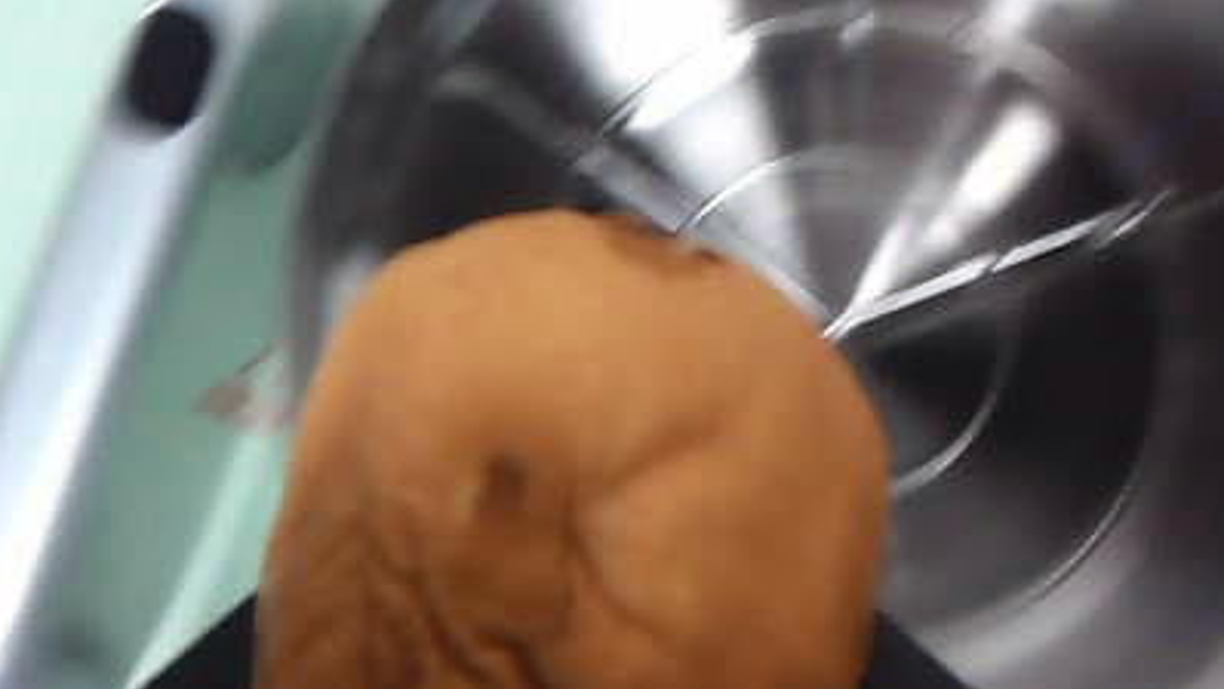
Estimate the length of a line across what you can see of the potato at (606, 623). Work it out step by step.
True size: about 4.2 cm
Edges: (258, 614), (870, 630)
Size in the image = sqrt((870 - 258)^2 + (630 - 614)^2) = 612 px
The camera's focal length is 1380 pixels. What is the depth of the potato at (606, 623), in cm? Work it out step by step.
Distance = focal length * true size / size in the image = 1380 * 4.2 / 612 = 9.5 cm
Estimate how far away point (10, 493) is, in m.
0.22
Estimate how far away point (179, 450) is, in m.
0.25
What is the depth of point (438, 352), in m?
0.09
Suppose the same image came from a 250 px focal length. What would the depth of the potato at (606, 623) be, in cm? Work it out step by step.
Distance = focal length * true size / size in the image = 250 * 4.2 / 612 = 1.7 cm
